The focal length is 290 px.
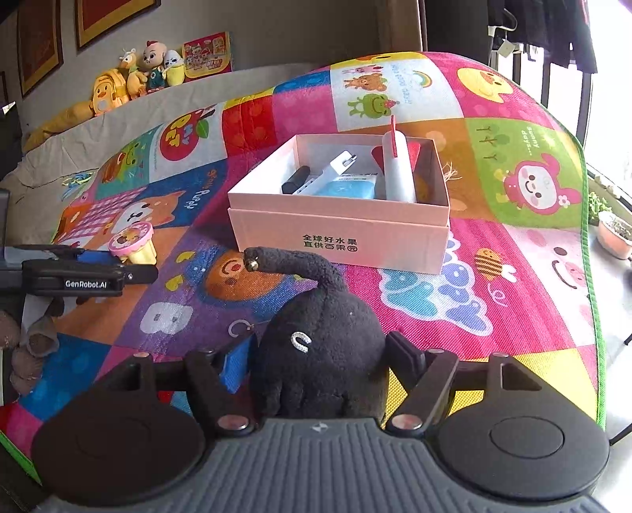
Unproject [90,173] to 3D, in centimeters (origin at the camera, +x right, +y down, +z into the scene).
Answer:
(-114.0, -45.8, 108.1)

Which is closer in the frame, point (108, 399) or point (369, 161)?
point (108, 399)

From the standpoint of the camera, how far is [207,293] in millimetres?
253

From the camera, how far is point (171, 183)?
1.623 ft

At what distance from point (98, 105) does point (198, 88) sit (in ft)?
2.375

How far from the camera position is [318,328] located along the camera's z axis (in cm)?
11.4

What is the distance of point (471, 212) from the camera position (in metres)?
0.336

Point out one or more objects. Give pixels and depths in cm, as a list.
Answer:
- black plush [320,343]: 10.9 cm
- box [340,241]: 25.4 cm

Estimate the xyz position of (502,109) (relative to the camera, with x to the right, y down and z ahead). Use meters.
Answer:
(0.300, -0.255, 0.364)

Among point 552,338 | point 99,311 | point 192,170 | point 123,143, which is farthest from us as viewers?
point 123,143

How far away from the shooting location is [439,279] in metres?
0.246

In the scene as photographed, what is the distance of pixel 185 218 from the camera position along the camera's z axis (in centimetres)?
37.7

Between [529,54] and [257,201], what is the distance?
2574 mm

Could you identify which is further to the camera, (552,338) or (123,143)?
(123,143)

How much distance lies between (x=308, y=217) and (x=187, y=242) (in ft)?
0.549

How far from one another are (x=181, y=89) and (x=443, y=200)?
48.17 inches

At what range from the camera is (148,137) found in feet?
1.768

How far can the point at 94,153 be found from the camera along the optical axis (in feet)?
3.725
